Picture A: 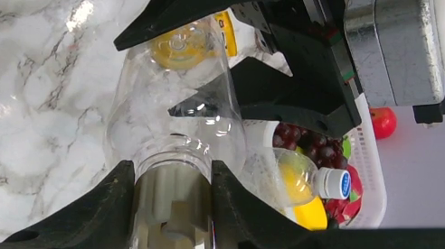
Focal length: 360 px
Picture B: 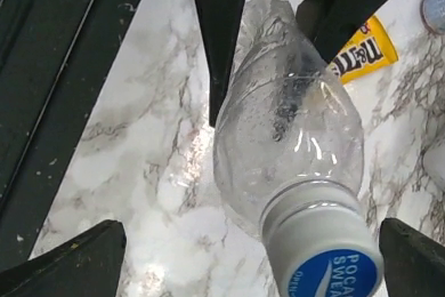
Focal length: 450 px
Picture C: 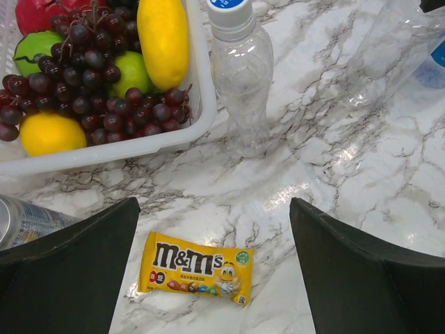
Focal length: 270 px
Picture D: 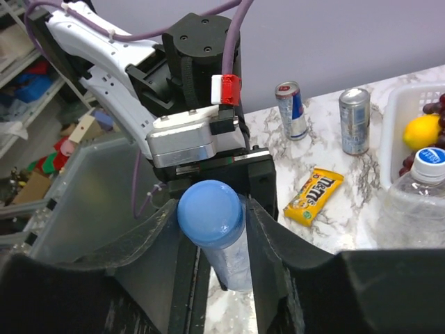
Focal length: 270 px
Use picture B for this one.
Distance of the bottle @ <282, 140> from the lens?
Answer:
I'd estimate 0.156 m.
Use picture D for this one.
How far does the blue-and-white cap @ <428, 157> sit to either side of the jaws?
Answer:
Roughly 0.220 m to the right for the blue-and-white cap @ <428, 157>.
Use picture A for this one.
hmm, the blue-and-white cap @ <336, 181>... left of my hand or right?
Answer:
right
